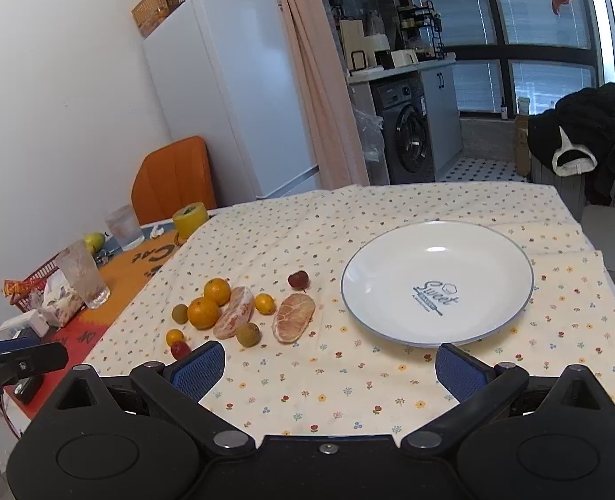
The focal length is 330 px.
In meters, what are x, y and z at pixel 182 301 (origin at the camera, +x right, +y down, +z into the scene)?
(-0.194, 0.077, 0.480)

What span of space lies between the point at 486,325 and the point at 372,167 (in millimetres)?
1512

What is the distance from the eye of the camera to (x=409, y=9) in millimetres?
2172

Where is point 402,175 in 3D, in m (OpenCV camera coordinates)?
(0.569, -0.454, 1.896)

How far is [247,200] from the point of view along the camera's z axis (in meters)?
1.282

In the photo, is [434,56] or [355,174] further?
[434,56]

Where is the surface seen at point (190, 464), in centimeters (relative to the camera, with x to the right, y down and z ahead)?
(-2.1, 3.7, 4.7)

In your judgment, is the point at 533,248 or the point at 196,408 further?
the point at 533,248

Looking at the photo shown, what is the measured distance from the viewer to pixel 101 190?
1.238 meters

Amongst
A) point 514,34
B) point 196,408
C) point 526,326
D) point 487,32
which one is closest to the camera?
point 196,408

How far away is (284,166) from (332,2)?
1020 mm

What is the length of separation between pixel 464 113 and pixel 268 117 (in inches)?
83.31

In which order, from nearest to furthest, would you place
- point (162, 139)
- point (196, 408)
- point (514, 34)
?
1. point (196, 408)
2. point (162, 139)
3. point (514, 34)

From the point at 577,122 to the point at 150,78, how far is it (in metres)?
1.776

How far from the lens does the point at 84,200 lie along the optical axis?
3.876ft

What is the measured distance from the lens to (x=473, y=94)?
2.362 meters

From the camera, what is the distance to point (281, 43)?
113.8cm

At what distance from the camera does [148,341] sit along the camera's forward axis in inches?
16.65

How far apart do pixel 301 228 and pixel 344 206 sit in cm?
10.6

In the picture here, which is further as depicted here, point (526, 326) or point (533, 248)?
point (533, 248)

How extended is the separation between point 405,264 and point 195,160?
1.061 meters

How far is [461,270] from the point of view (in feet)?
1.178

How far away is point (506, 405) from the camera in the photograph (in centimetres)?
6.3
